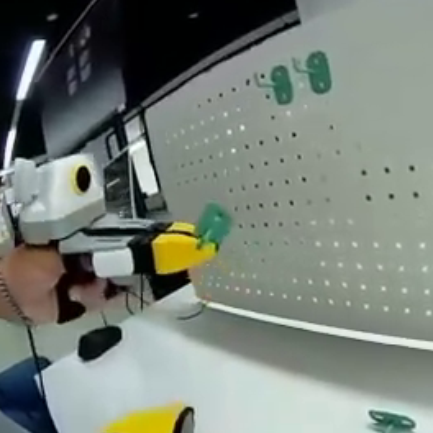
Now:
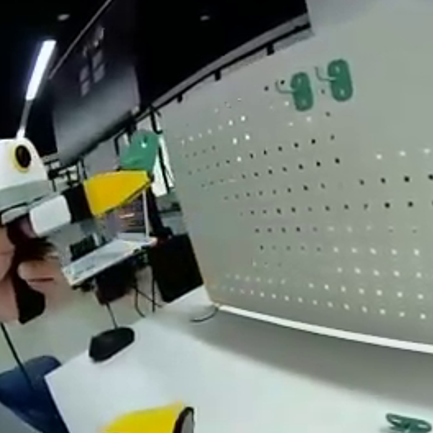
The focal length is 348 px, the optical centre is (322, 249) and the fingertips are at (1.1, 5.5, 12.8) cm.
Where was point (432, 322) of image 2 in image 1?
[416, 316]
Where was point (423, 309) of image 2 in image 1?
[408, 303]
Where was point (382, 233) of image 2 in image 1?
[365, 226]
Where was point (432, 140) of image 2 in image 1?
[413, 130]
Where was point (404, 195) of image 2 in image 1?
[386, 188]
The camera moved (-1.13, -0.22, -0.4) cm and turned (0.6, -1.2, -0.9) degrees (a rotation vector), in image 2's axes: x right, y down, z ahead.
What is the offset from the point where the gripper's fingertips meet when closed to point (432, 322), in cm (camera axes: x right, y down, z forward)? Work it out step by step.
Match in image 1: (416, 316)
Lens distortion: small
Corrected for the turn = (416, 316) rotated by (-0.6, 1.2, 0.9) degrees = (423, 322)
Shift in x = 423 - 432 = -9 px, too small to triangulate
Depth: about 37.2 cm
Right of the camera: about 12.3 cm
Down from the camera: about 8.2 cm
From the fingertips = (right, down, depth) - fingertips = (12.3, 8.2, 37.2) - (1.1, 5.5, 12.8) = (11.2, 2.7, 24.4) cm
If I closed now, would that point be between the fingertips? no
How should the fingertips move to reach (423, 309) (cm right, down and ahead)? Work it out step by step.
Match in image 1: (408, 303)
Lens distortion: small
Corrected for the turn = (408, 303) rotated by (-0.6, 1.2, 0.9) degrees = (415, 308)
Shift in x = 415 - 423 = -8 px, too small to triangulate
Depth: about 37.2 cm
Right of the camera: about 11.3 cm
Down from the camera: about 6.7 cm
From the fingertips = (right, down, depth) - fingertips = (11.3, 6.7, 37.2) - (1.1, 5.5, 12.8) = (10.2, 1.2, 24.4) cm
If I closed now, would that point be between the fingertips? no
